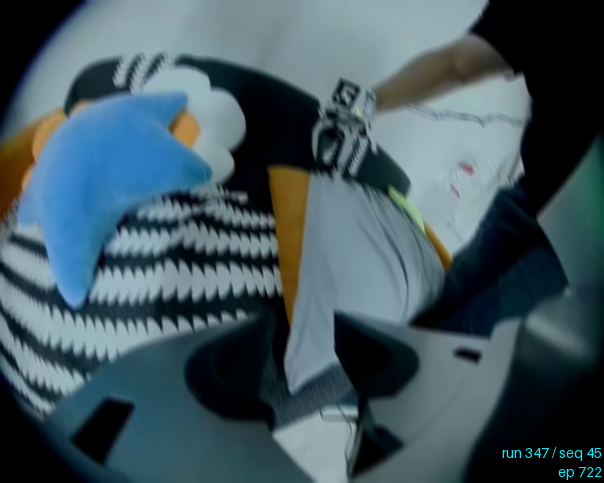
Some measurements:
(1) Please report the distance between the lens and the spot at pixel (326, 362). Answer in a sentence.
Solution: The spot at pixel (326, 362) appears at a camera distance of 13.6 centimeters.
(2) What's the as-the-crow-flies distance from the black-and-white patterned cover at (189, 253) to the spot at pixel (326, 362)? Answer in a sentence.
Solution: The 3D distance between the black-and-white patterned cover at (189, 253) and the spot at pixel (326, 362) comes to 21.2 centimeters.
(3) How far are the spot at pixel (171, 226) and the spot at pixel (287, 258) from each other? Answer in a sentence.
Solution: The 3D distance between the spot at pixel (171, 226) and the spot at pixel (287, 258) comes to 18.0 centimeters.
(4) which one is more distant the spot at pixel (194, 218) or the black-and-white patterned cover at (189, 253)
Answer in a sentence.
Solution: Ranking the spot at pixel (194, 218) and the black-and-white patterned cover at (189, 253) by depth, the farther comes out as the spot at pixel (194, 218).
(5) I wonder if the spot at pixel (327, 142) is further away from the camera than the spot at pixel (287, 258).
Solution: yes
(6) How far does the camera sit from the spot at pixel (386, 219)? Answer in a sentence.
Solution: The camera's distance to the spot at pixel (386, 219) comes out to 25.6 centimeters.
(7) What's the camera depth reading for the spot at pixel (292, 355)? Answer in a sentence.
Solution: The spot at pixel (292, 355) is at a depth of 13.7 centimeters.
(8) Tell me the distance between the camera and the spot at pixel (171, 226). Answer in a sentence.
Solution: The scene depth at the spot at pixel (171, 226) is 16.8 centimeters.
